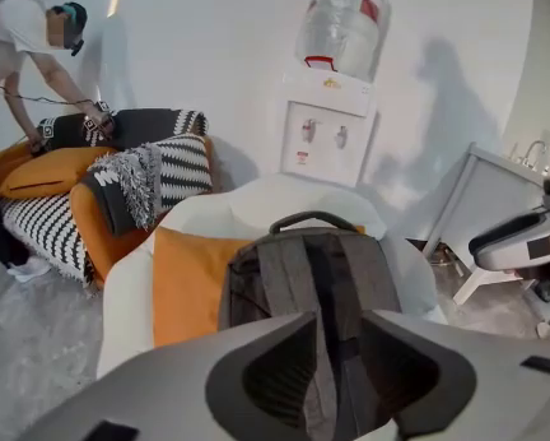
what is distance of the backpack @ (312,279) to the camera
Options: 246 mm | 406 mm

246 mm

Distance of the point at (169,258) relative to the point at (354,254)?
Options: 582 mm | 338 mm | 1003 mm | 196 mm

338 mm

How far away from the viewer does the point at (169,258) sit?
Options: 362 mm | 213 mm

362 mm

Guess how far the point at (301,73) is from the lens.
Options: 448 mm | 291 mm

448 mm

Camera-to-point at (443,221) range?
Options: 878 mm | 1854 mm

878 mm

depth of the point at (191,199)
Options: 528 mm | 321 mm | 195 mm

528 mm

